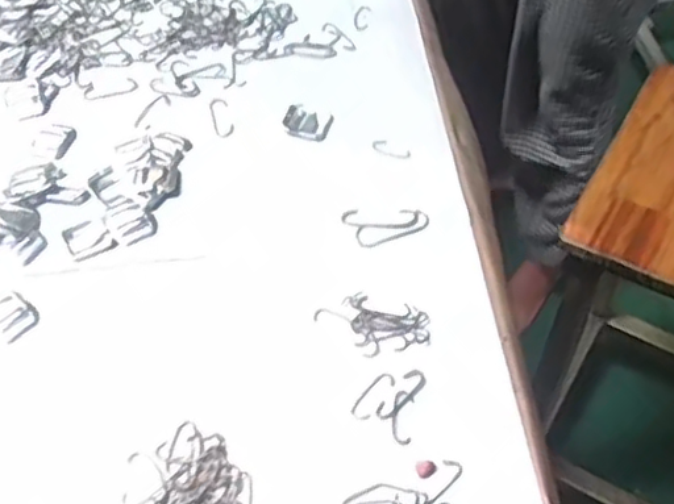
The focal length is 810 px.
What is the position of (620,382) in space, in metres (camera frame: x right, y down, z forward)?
(0.495, 0.228, 1.406)

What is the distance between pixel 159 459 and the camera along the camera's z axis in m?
0.470

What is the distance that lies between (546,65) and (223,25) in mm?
510

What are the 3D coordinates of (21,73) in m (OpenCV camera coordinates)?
(-0.264, -0.151, 0.695)

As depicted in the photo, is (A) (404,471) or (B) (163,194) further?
(B) (163,194)

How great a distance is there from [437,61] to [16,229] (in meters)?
0.349

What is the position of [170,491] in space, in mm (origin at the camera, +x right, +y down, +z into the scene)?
(-91, 131, 457)

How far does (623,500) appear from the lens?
111.3 centimetres

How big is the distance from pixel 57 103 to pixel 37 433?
0.293m

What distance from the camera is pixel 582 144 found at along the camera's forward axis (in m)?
1.144

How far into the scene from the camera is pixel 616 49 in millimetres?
983

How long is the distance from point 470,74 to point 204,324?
2.680 feet

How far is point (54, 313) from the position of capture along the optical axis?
0.539 metres

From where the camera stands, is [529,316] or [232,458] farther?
[529,316]

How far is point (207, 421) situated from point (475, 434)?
6.09 inches

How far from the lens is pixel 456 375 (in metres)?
0.487

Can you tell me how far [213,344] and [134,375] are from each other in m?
0.050

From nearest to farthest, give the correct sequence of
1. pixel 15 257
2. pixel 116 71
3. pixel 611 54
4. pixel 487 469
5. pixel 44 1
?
1. pixel 487 469
2. pixel 15 257
3. pixel 116 71
4. pixel 44 1
5. pixel 611 54

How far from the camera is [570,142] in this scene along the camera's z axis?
1146mm

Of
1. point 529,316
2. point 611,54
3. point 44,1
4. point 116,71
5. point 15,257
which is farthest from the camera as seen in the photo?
point 529,316

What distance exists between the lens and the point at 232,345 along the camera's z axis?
0.511m

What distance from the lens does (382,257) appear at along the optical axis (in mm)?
544

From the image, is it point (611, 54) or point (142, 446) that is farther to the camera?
point (611, 54)
